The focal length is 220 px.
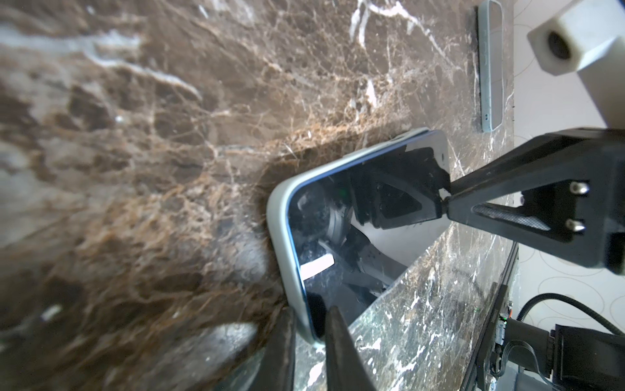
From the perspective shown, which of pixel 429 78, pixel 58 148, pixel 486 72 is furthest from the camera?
pixel 486 72

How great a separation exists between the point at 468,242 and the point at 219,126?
12.54 inches

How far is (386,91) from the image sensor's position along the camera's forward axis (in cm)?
14.5

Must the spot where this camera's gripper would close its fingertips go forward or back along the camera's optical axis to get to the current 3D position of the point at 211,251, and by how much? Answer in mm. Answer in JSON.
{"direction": "back", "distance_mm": 18}

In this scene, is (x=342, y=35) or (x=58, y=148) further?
(x=342, y=35)

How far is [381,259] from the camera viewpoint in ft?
0.39

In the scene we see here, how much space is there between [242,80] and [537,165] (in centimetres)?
17.1

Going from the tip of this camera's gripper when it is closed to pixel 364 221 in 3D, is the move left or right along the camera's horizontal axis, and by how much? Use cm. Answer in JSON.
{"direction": "right", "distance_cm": 2.8}

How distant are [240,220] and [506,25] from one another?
0.56 metres

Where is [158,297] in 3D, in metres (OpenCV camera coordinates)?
(-0.046, 0.029, 0.067)

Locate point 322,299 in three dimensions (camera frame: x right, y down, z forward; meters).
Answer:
(0.005, 0.040, 0.091)

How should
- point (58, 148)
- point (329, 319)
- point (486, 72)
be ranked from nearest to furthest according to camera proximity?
point (58, 148), point (329, 319), point (486, 72)

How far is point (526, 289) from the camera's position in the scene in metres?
0.58

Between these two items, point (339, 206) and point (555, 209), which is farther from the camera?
point (555, 209)

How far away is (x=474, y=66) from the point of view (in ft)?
0.89

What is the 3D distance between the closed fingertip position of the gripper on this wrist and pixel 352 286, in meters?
0.03

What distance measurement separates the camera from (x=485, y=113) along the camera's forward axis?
0.959 ft

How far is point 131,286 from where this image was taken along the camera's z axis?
0.206ft

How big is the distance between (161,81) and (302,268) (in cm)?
7.5

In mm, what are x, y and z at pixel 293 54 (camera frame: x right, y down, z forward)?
(-7, -58, 96)

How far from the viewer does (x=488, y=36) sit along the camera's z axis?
268 millimetres

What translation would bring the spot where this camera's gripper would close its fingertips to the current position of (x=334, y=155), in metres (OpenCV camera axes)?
(0.014, -0.070, 0.021)

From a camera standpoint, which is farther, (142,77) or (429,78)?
(429,78)

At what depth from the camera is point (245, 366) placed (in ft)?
0.28

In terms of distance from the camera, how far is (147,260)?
6.5 cm

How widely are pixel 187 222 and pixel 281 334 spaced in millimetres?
47
